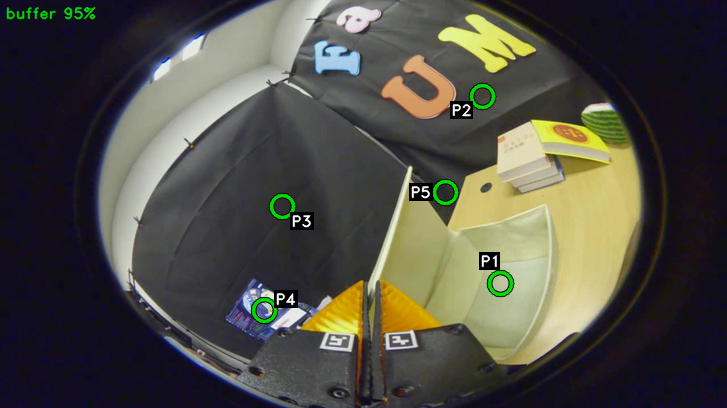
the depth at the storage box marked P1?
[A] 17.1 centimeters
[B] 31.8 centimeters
B
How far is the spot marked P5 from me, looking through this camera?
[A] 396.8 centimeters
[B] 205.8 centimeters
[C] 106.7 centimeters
C
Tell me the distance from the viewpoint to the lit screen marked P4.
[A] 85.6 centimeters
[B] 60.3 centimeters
B
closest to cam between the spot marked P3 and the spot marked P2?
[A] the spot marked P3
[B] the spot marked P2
B
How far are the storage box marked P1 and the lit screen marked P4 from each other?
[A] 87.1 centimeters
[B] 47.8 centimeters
A
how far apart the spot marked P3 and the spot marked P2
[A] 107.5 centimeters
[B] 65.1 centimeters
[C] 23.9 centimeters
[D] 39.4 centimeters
A
